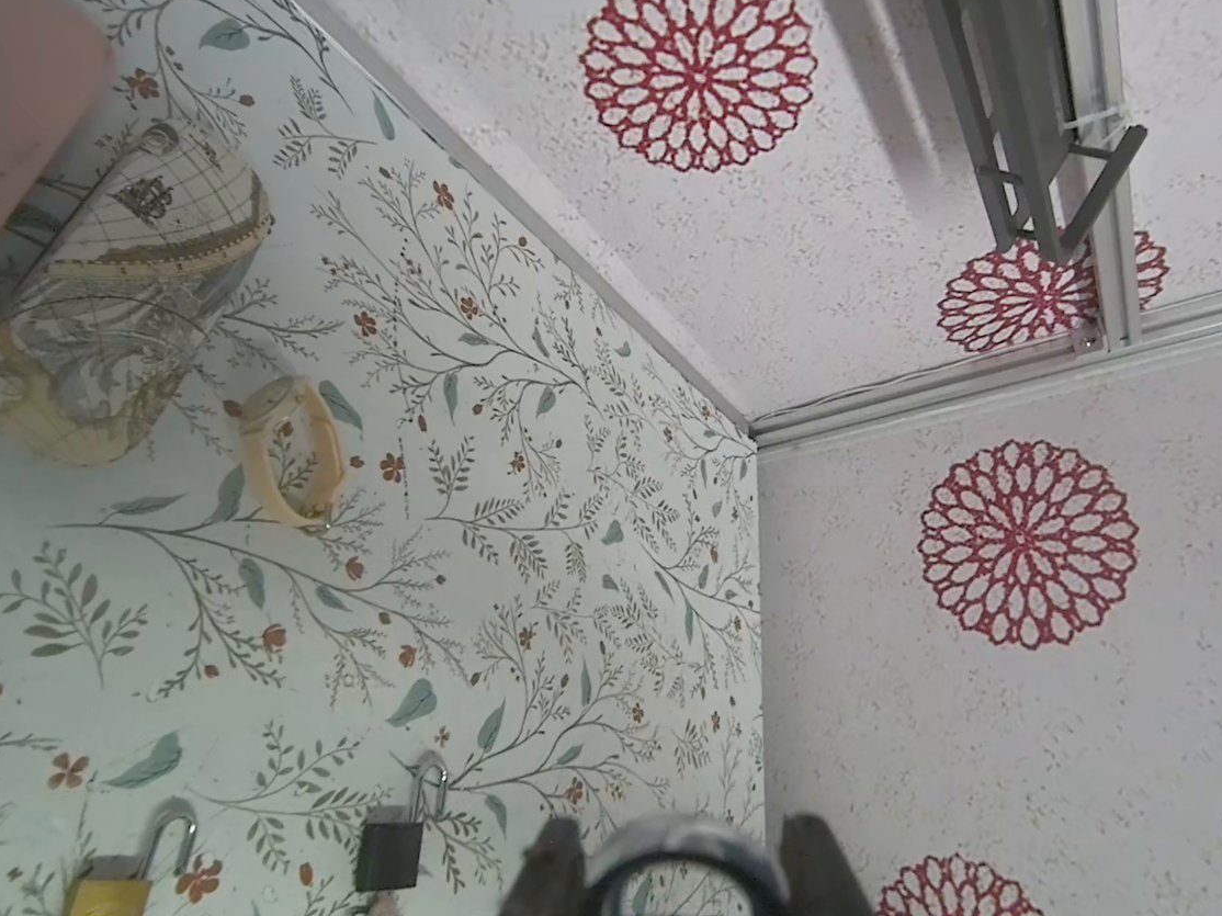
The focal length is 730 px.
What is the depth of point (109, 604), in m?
0.299
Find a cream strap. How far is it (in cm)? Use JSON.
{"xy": [294, 450], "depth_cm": 38.3}
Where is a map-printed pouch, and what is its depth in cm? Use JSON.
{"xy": [119, 318], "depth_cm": 29.0}
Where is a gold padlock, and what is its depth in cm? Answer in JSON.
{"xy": [97, 911], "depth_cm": 26.9}
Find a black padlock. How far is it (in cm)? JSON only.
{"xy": [393, 850], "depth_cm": 37.3}
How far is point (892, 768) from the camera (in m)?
0.748
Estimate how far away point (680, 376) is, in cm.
76.9
